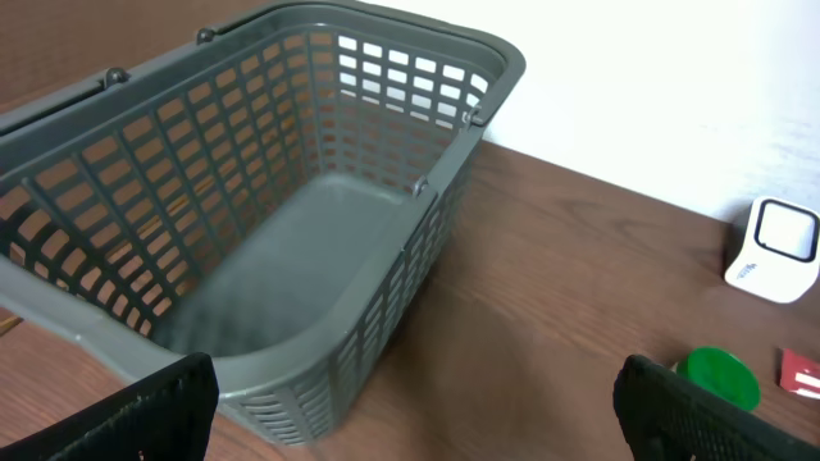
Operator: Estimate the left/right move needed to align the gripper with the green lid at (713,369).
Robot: right by 293 mm
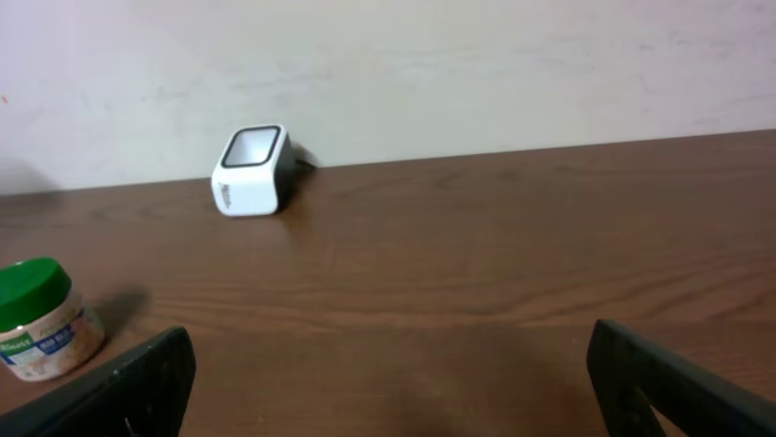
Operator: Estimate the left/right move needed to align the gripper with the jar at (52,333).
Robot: left by 260 mm
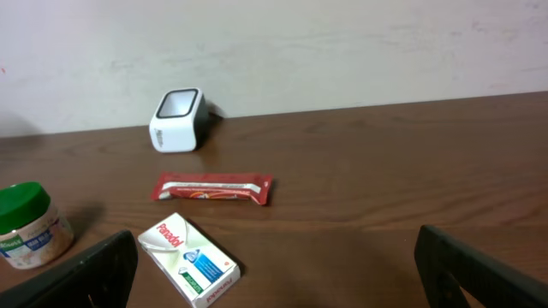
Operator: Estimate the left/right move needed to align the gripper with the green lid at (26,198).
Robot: left by 269 mm
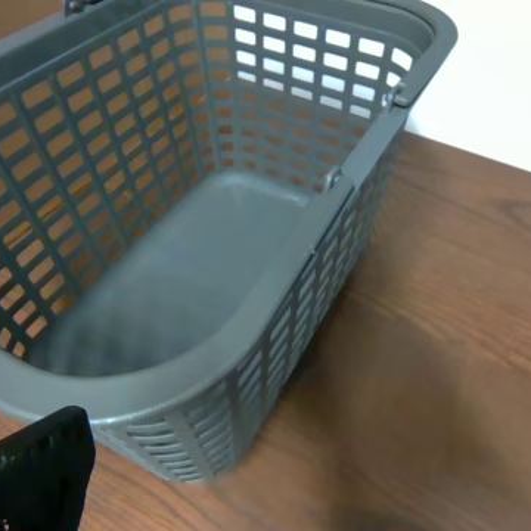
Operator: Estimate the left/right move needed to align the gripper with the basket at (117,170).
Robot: left by 202 mm
